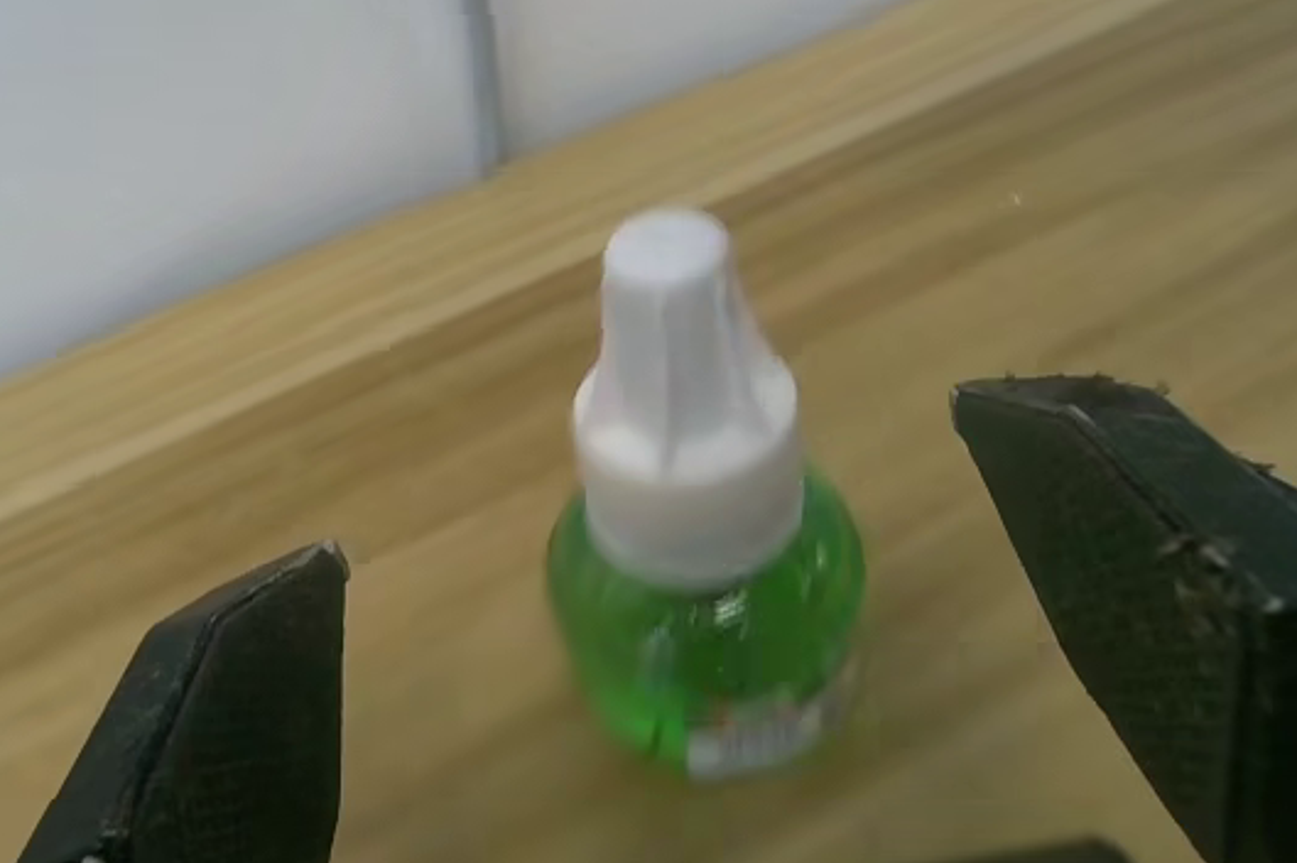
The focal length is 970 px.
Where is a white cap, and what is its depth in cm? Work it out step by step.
Position in the image: (682, 410)
Opposite edges: (574, 410), (796, 388)
Span in pixels = √((796 − 574)² + (410 − 388)²) = 223 px
Actual span ≈ 2.3 cm
Distance = focal length × actual span / span in pixels = 970 × 2.3 / 223 = 10.0 cm
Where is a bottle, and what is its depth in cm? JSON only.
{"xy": [704, 570], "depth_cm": 10.7}
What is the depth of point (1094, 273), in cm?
20.4
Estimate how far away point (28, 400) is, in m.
0.220
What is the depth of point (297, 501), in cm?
17.9
